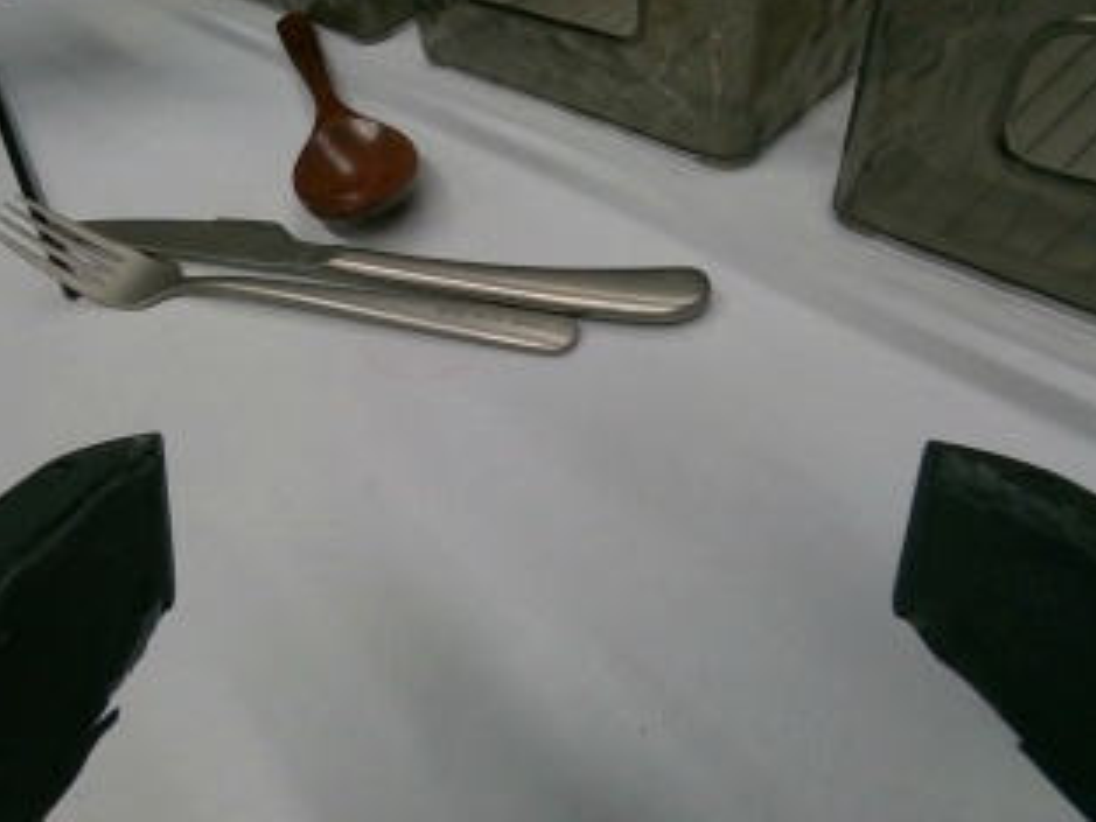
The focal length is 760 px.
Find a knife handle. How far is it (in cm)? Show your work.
Pixel: (639, 295)
Endpoints: (365, 279), (704, 297)
Size in pixels = √((704 - 365)² + (297 - 279)²) = 339 px
Physical size ≈ 9.5 cm
Depth = focal length × physical size / size in pixels = 760 × 9.5 / 339 = 21.3 cm
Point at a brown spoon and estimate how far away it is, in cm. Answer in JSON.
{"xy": [358, 155], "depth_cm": 23.8}
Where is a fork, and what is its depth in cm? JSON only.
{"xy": [127, 281], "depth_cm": 24.6}
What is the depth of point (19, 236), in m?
0.287
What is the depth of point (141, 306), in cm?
24.1
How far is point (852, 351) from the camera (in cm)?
17.9
